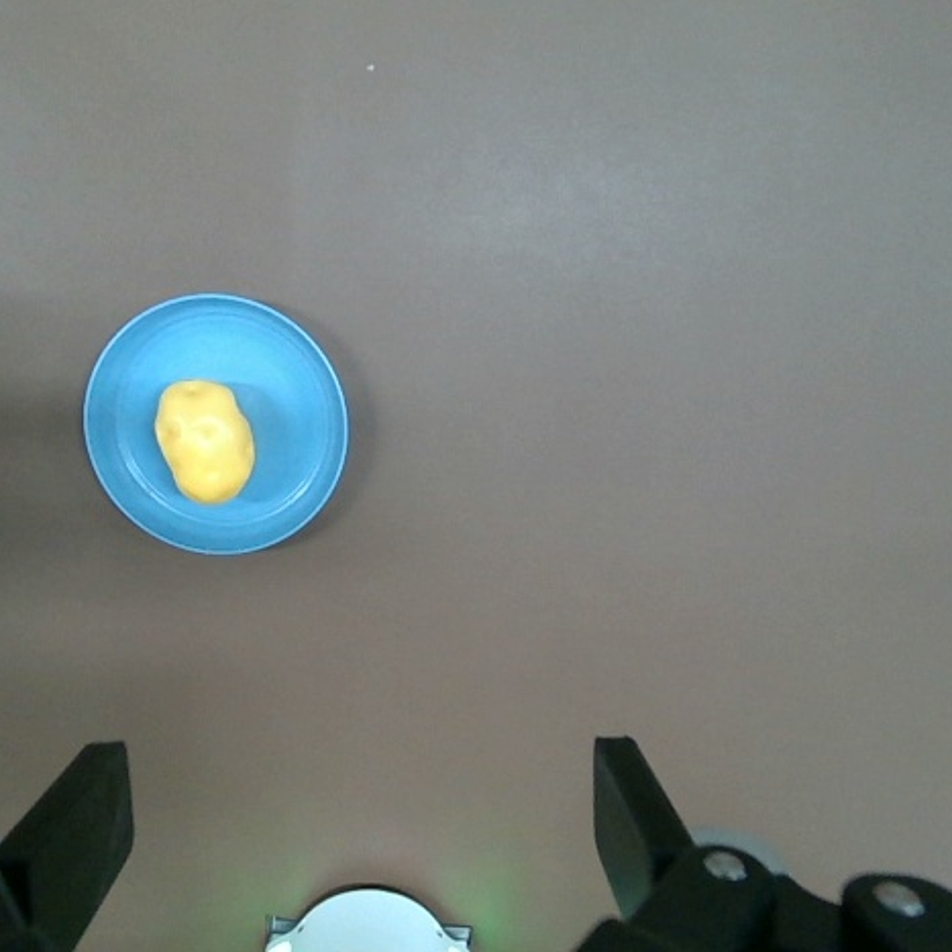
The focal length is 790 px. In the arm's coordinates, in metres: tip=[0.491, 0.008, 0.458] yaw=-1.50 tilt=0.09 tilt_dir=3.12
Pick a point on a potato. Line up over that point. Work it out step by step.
Potato: pixel (202, 437)
Spot straight below the gripper: (399, 422)
Offset right in the image ≈ -0.137 m
Offset up in the image ≈ 0.002 m
Image right, in the arm's axes = (cos(yaw), sin(yaw)) = (cos(-1.50), sin(-1.50)) = (0.071, -0.997)
Image up, in the arm's axes = (-sin(yaw), cos(yaw)) = (0.997, 0.071)
Move = offset right × image right + offset up × image up = -0.137 × (0.071, -0.997) + 0.002 × (0.997, 0.071) = (-0.008, 0.137) m
New position = tip + move = (0.491, 0.008) + (-0.008, 0.137) = (0.483, 0.145) m
Length of the move = √((-0.008)² + 0.137²) = 0.137 m
Lined up before moving (within 0.02 m)? 0.137 ≥ 0.02, so no
